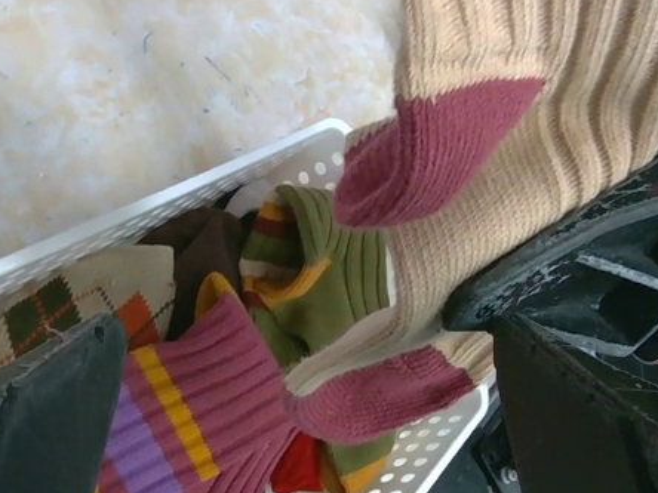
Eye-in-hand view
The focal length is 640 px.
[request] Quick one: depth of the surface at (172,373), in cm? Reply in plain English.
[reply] In this image, the depth of the surface at (172,373) is roughly 29.6cm.
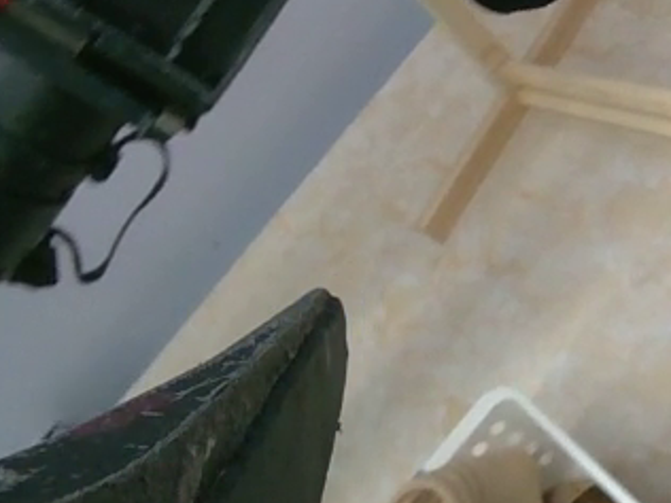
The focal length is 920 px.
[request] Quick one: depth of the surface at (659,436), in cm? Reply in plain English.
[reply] In this image, the depth of the surface at (659,436) is roughly 49.8cm.
